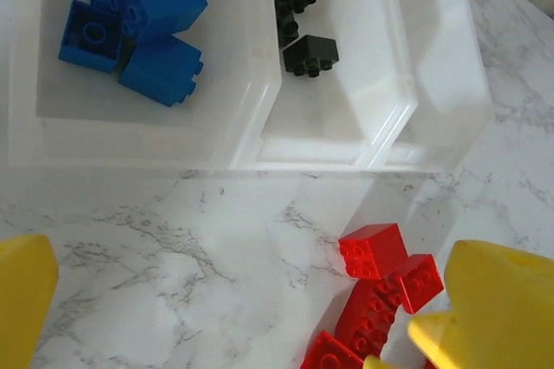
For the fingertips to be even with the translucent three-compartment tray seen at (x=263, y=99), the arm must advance 13.5 cm.
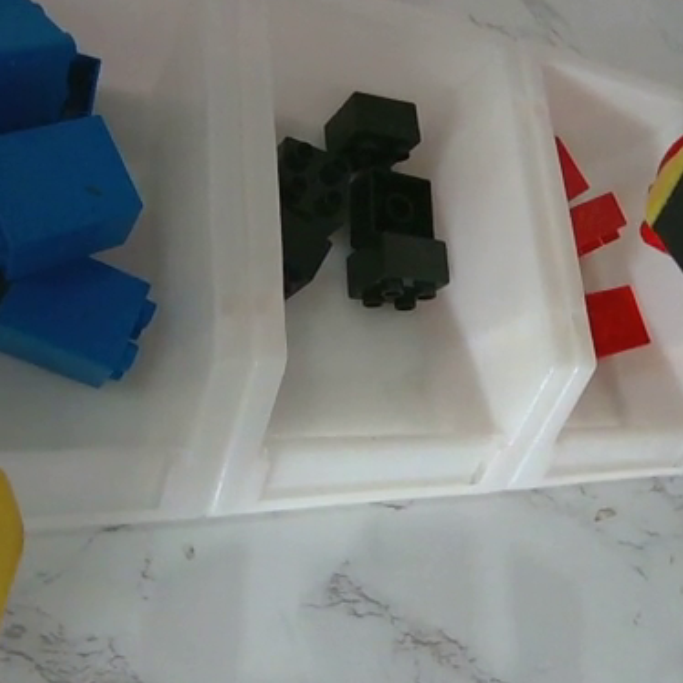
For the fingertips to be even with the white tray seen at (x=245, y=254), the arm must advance 11.7 cm.
